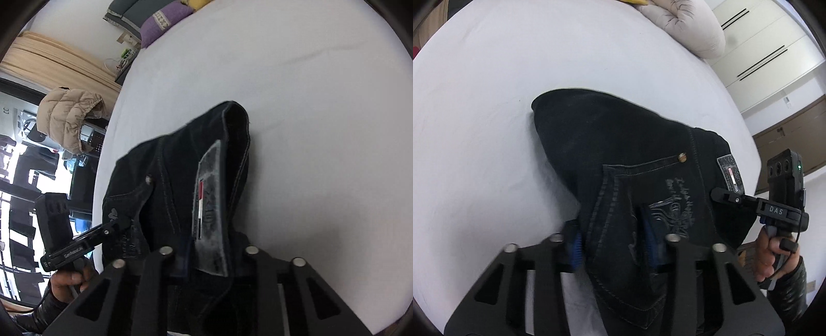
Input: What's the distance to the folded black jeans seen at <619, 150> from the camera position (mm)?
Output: 141 mm
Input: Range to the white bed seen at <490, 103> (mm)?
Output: 119 mm
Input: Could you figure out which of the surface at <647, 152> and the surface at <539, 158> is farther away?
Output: The surface at <647, 152>
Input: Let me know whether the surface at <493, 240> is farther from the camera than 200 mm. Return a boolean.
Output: False
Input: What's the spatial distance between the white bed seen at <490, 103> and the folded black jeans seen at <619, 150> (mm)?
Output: 147 mm
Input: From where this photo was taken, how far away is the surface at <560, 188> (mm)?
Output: 134 mm
